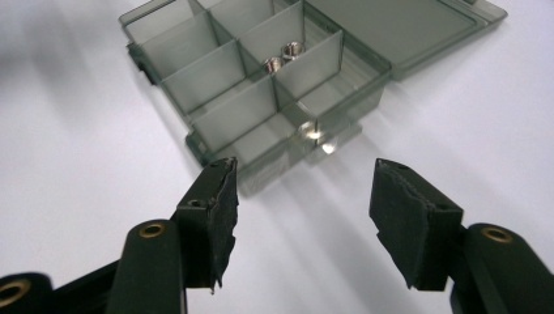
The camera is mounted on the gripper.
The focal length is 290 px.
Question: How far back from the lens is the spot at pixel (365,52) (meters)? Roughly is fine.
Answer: Around 0.20 meters

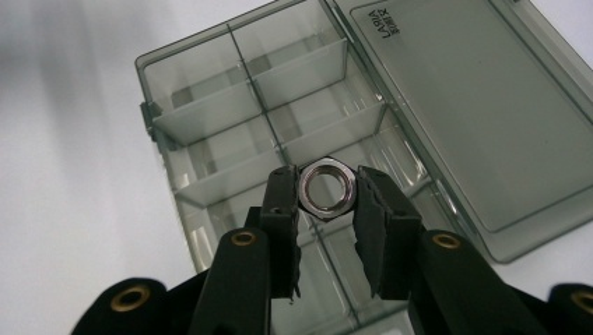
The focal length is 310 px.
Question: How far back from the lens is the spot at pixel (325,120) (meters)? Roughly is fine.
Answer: Around 0.21 meters

